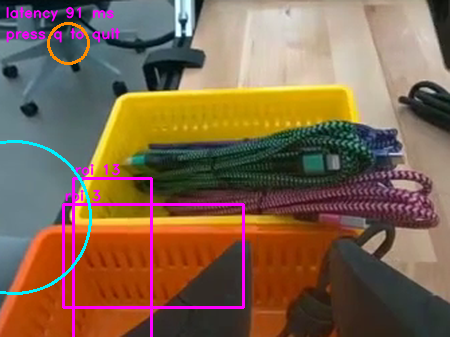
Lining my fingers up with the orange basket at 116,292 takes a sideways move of eighty-three millimetres left.
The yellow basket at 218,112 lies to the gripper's left.
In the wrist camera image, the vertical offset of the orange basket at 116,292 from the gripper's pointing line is seventy-eight millimetres down.
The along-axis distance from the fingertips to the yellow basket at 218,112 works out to one hundred eighty-nine millimetres.
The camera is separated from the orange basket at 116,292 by two hundred twenty-nine millimetres.
